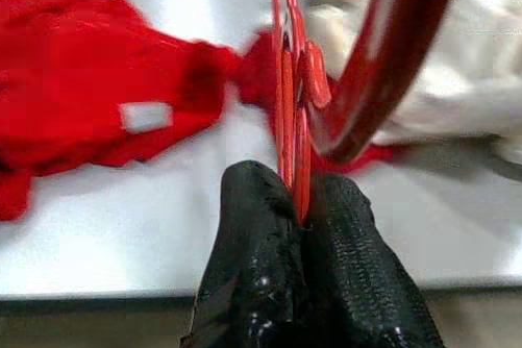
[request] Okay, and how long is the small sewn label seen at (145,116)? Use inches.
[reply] 1.2 inches
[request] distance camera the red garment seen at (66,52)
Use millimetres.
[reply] 324 millimetres
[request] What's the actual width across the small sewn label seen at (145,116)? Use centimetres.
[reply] 1.9 centimetres
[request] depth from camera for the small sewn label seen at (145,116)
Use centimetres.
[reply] 27.1 centimetres
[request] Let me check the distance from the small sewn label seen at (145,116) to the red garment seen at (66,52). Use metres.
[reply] 0.107 metres
